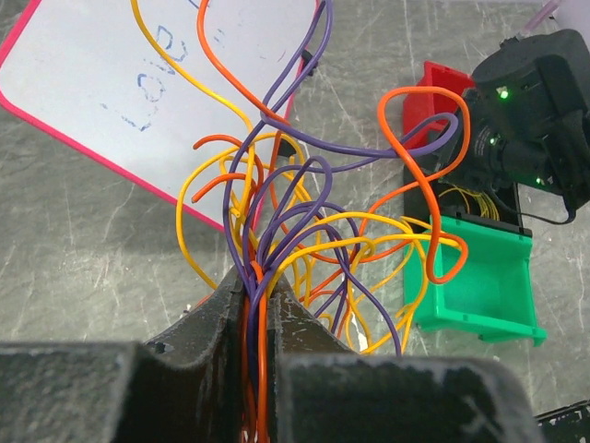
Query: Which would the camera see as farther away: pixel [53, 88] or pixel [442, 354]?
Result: pixel [442, 354]
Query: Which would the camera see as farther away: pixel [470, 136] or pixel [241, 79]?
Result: pixel [241, 79]
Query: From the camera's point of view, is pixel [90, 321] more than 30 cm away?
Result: Yes
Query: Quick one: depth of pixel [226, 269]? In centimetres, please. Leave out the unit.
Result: 47.6
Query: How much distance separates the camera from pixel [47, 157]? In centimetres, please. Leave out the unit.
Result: 47.6
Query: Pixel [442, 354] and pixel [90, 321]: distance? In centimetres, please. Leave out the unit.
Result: 41.4
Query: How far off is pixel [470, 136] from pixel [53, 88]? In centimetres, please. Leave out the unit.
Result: 38.7
